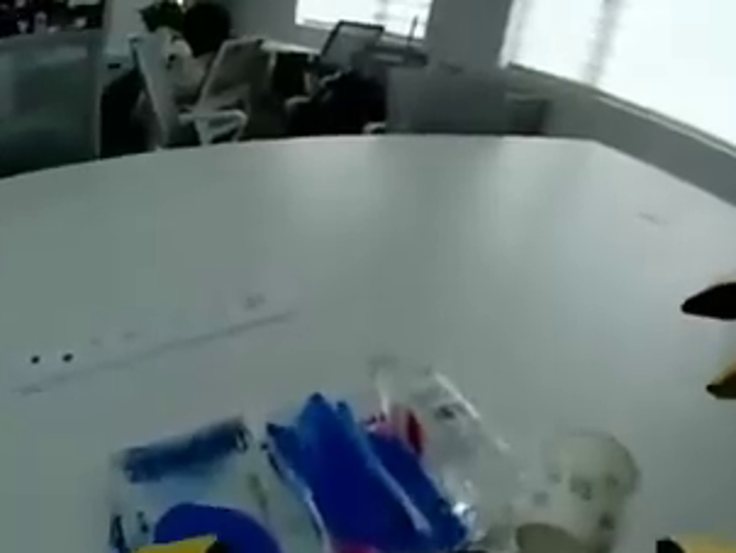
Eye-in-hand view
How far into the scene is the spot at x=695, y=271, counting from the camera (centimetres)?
68.3 centimetres
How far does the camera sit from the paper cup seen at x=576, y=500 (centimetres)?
28.0 centimetres
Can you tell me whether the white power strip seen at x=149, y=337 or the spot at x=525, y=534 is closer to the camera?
The spot at x=525, y=534
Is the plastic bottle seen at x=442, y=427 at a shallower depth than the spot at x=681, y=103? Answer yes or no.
Yes
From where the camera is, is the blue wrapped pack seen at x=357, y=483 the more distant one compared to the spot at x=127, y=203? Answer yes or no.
No
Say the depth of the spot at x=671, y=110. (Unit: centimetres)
195.6 centimetres
